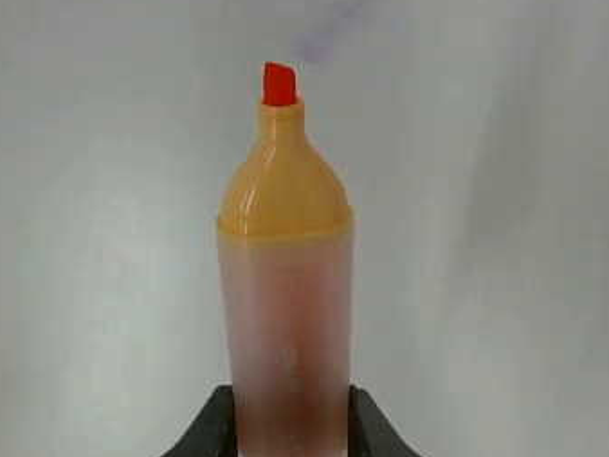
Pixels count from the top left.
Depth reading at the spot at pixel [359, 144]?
Approximately 27.4 cm.
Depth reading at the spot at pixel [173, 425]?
Approximately 28.7 cm.
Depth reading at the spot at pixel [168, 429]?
Approximately 28.8 cm.
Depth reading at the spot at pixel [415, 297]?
Approximately 27.4 cm.
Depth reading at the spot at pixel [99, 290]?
Approximately 28.9 cm.
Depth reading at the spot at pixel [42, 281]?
Approximately 29.2 cm.
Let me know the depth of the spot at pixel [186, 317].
Approximately 28.5 cm.
